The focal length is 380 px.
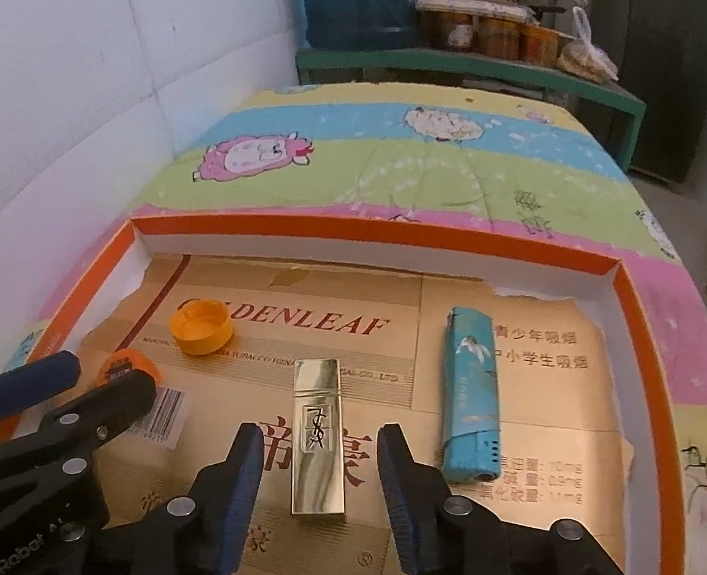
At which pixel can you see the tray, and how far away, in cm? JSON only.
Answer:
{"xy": [643, 358], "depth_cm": 13.7}

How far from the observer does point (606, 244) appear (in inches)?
9.26

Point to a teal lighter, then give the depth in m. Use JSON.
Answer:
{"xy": [469, 393], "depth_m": 0.139}

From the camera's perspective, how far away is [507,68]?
66.5 cm

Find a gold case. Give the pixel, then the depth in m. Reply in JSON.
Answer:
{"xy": [318, 438], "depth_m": 0.122}

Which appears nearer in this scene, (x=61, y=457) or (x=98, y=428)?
(x=61, y=457)

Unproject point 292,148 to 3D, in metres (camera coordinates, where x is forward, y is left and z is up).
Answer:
(0.350, 0.057, 0.137)

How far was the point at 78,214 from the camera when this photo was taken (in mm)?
258

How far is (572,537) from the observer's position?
60 millimetres

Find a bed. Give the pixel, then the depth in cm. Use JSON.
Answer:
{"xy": [392, 162], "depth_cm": 31.4}

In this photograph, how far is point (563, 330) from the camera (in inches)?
6.89

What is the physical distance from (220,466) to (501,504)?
0.339 ft

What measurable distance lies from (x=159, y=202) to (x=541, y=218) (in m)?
0.31

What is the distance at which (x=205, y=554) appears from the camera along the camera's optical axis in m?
0.06

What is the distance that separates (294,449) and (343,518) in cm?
3.2

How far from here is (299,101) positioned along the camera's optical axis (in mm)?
473

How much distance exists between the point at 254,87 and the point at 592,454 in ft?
2.16

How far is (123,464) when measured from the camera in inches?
5.07

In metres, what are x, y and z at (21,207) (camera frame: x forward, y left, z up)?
(0.197, 0.243, 0.071)

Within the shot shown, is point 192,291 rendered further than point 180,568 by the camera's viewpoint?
Yes
